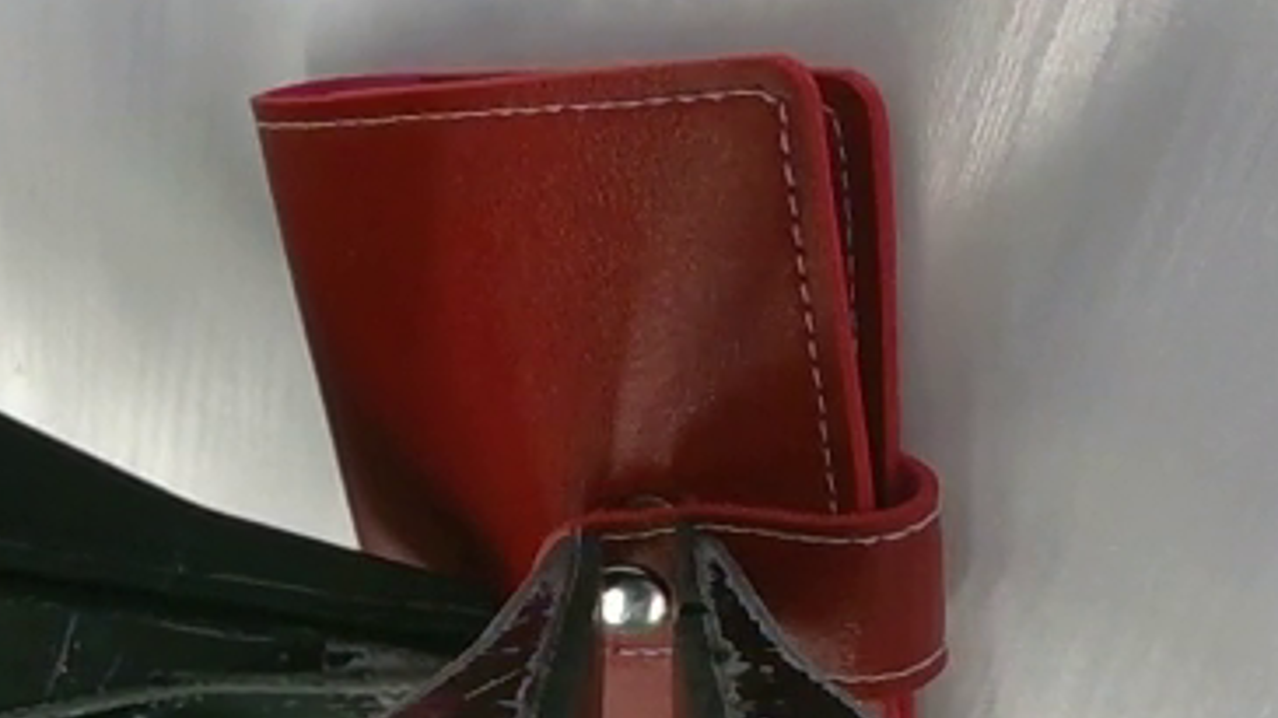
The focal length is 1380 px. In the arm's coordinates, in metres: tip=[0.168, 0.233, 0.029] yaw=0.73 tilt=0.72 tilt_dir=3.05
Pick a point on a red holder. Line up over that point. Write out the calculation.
Red holder: at (596, 295)
Where the gripper would land: (637, 565)
Gap right in the image ≈ -0.005 m
Gap up in the image ≈ 0.030 m
Image right, in the arm's axes = (cos(yaw), sin(yaw)) = (cos(0.73), sin(0.73)) = (0.745, 0.667)
Image up, in the arm's axes = (-sin(yaw), cos(yaw)) = (-0.667, 0.745)
Move = gap right × image right + gap up × image up = -0.005 × (0.745, 0.667) + 0.030 × (-0.667, 0.745) = (-0.024, 0.019) m
New position = tip + move = (0.168, 0.233) + (-0.024, 0.019) = (0.144, 0.252) m
Length of the move = √((-0.024)² + 0.019²) = 0.031 m
Lined up to begin with (within 0.02 m)? 0.031 ≥ 0.02, so no
